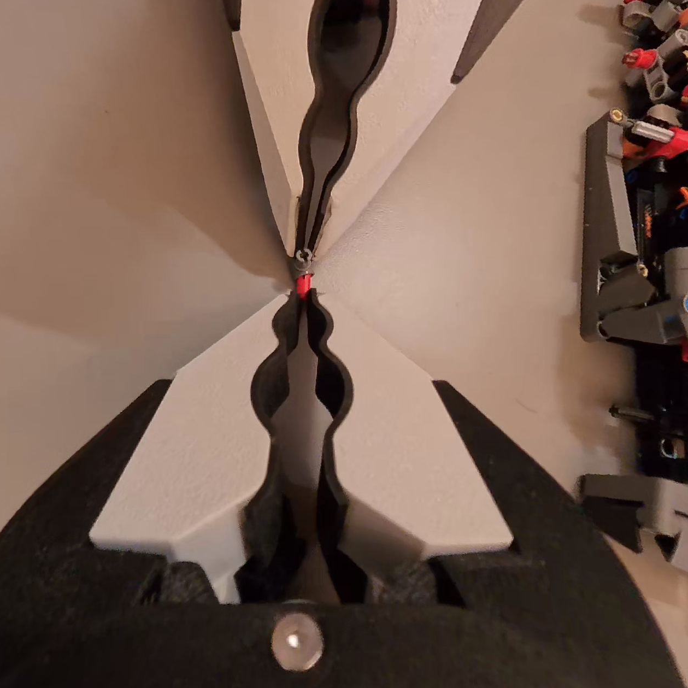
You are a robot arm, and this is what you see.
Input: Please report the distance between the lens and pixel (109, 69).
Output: about 153 millimetres
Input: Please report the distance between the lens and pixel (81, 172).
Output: about 143 millimetres
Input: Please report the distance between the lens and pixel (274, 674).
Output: about 47 millimetres
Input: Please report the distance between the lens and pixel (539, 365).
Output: about 178 millimetres
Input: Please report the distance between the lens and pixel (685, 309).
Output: about 149 millimetres
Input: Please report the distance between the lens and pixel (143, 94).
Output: about 155 millimetres
